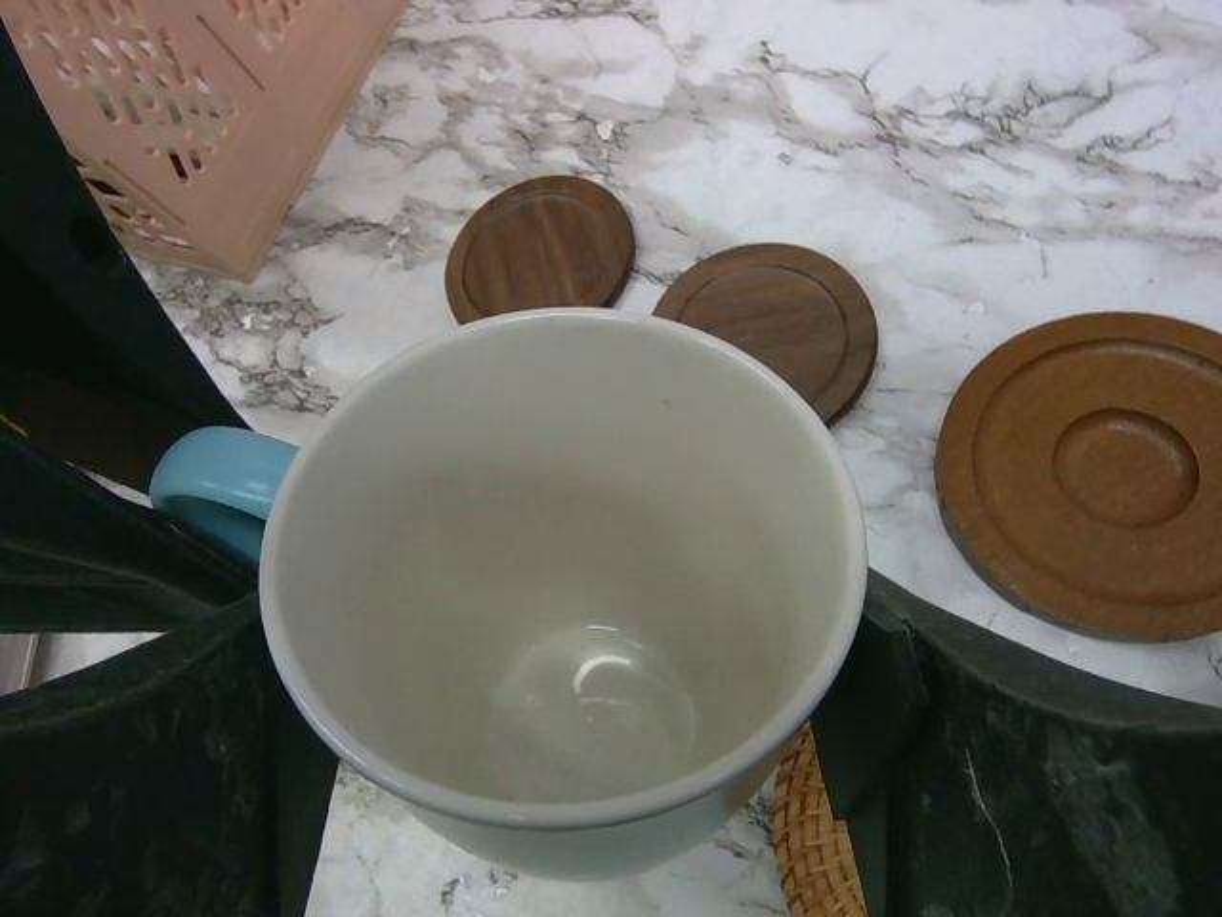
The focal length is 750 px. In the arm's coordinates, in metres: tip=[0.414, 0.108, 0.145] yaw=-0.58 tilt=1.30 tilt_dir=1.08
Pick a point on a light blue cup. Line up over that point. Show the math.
Light blue cup: pixel (562, 554)
Going straight down, the gripper lands at: (593, 565)
Gap right in the image ~ -0.007 m
Gap up in the image ~ 0.003 m
Image right, in the arm's axes = (cos(yaw), sin(yaw)) = (cos(-0.58), sin(-0.58)) = (0.836, -0.548)
Image up, in the arm's axes = (-sin(yaw), cos(yaw)) = (0.548, 0.836)
Move = gap right * image right + gap up * image up = -0.007 * (0.836, -0.548) + 0.003 * (0.548, 0.836) = (-0.004, 0.006) m
Target = tip + move = (0.414, 0.108) + (-0.004, 0.006) = (0.410, 0.114) m
Length of the move = sqrt((-0.004)**2 + 0.006**2) = 0.007 m
Already lined up (within 0.02 m)? 0.007 < 0.02, so yes
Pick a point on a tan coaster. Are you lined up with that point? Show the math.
Tan coaster: pixel (1079, 444)
Going straight down, the gripper lands at: (593, 565)
Gap right in the image ~ 0.131 m
Gap up in the image ~ 0.059 m
Image right, in the arm's axes = (cos(yaw), sin(yaw)) = (cos(-0.58), sin(-0.58)) = (0.836, -0.548)
Image up, in the arm's axes = (-sin(yaw), cos(yaw)) = (0.548, 0.836)
Move = gap right * image right + gap up * image up = 0.131 * (0.836, -0.548) + 0.059 * (0.548, 0.836) = (0.142, -0.022) m
Target = tip + move = (0.414, 0.108) + (0.142, -0.022) = (0.556, 0.086) m
Length of the move = sqrt(0.142**2 + (-0.022)**2) = 0.144 m
Lined up (within 0.02 m)? 0.144 >= 0.02, so no
